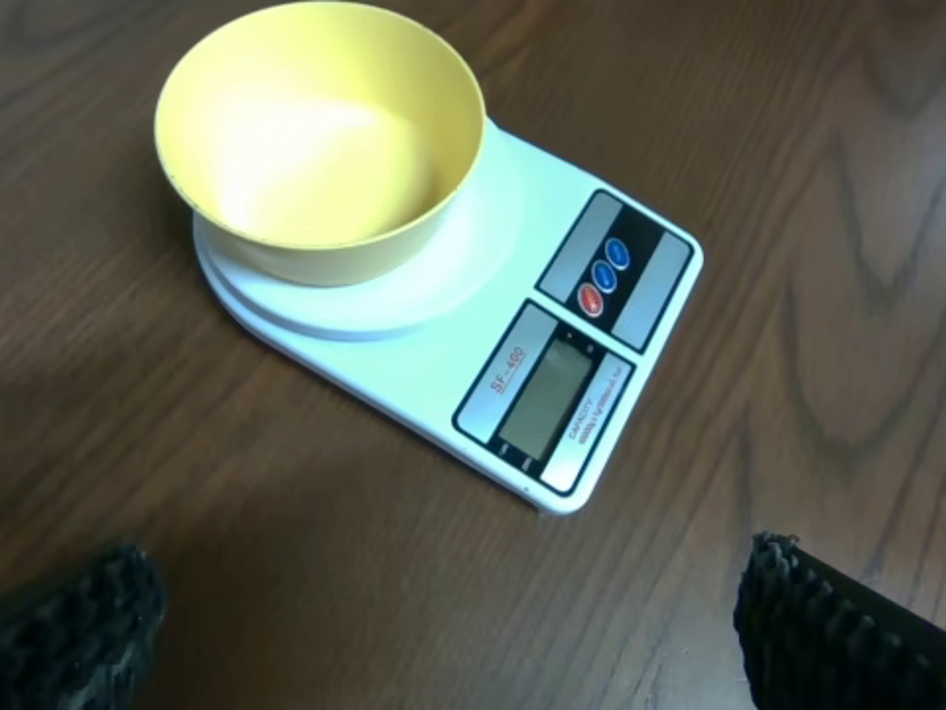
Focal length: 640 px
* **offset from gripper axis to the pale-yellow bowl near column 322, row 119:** Left: 5.9 centimeters, up: 4.2 centimeters
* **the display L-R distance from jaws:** Right: 3.9 centimeters
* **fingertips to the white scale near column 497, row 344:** 17.6 centimeters
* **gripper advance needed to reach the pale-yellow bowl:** 22.8 centimeters
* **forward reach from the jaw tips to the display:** 15.8 centimeters
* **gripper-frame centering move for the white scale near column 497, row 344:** Right: 1.7 centimeters, down: 4.1 centimeters
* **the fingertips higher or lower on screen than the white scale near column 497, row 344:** Lower
